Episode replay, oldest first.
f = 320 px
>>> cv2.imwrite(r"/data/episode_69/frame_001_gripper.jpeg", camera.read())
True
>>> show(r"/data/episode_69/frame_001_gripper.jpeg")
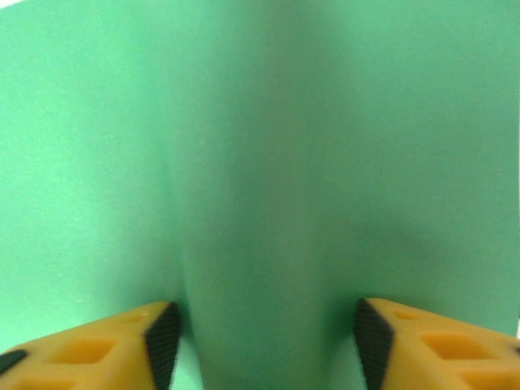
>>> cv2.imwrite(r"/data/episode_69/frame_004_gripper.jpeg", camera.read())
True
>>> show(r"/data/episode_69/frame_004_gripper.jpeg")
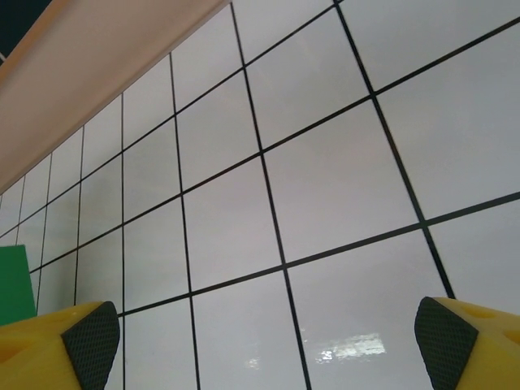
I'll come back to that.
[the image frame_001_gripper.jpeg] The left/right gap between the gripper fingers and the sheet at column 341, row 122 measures 1.8 cm right.
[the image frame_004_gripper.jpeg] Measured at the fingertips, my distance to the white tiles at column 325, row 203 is 15.1 cm.
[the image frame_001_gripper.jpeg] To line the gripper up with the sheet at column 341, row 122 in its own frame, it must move 5.4 cm up.
